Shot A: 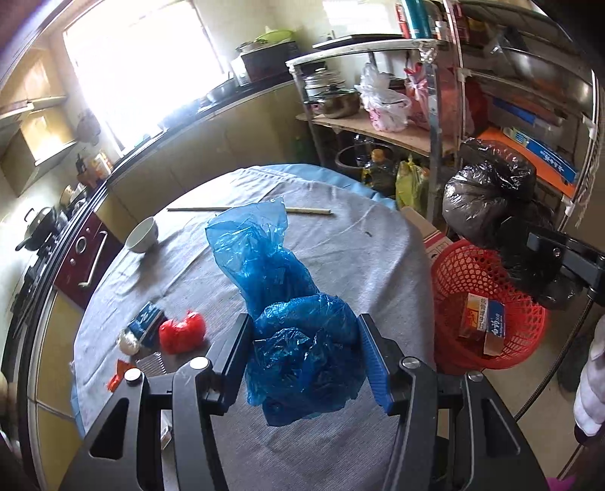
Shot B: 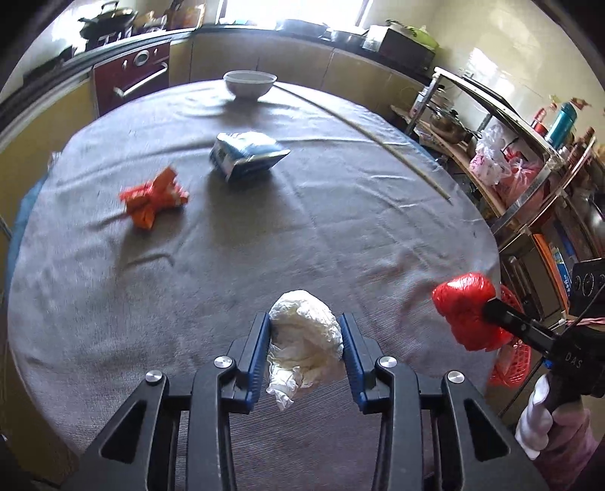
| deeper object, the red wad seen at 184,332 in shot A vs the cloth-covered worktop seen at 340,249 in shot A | the cloth-covered worktop |
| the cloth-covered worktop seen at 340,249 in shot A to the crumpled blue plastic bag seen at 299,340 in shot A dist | 26 cm |
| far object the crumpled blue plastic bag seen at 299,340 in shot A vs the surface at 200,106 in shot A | the surface at 200,106 in shot A |
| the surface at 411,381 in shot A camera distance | 7 cm |
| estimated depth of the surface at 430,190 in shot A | 56 cm |
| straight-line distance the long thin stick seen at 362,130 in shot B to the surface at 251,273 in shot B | 42 cm |
